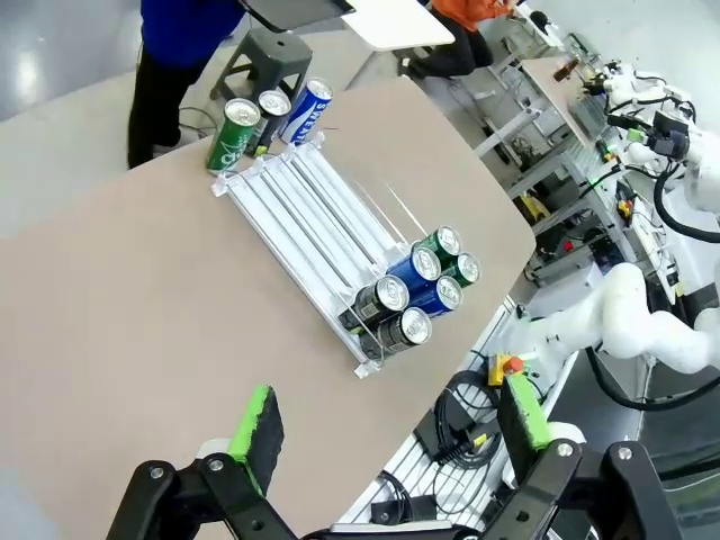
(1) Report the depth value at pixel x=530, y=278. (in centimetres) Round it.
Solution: 255 cm.
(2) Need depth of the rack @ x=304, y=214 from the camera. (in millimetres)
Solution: 672 mm.
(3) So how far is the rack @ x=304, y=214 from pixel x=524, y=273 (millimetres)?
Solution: 2213 mm.
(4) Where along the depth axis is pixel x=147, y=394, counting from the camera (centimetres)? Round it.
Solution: 45 cm.
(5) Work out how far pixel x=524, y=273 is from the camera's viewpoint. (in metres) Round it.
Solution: 2.54 m.
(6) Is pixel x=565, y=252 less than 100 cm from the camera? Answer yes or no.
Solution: No.
